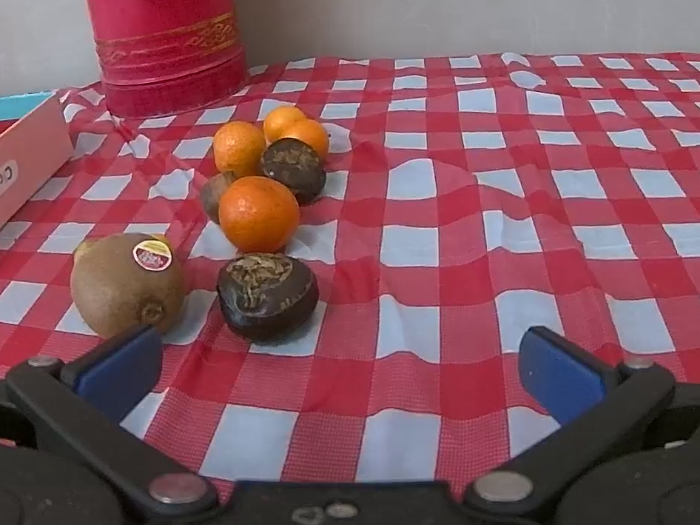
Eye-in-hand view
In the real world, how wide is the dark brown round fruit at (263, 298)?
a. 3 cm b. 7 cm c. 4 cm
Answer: c
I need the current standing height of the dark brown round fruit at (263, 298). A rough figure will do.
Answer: 3 cm
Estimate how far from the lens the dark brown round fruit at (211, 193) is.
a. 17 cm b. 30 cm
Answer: b
